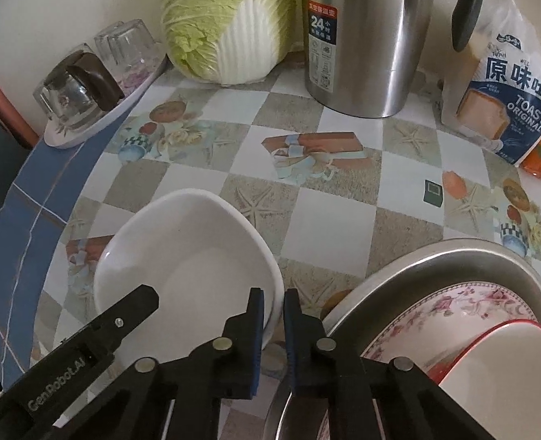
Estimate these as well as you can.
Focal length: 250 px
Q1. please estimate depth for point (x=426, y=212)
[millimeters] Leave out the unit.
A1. 189

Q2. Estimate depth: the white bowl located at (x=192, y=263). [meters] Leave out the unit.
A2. 0.179

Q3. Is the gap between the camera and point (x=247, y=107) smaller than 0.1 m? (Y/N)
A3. N.

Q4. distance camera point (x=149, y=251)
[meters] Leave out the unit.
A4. 0.157

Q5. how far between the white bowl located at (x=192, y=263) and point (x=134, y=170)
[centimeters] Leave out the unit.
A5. 14.1

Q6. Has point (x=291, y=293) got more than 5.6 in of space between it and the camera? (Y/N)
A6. N.

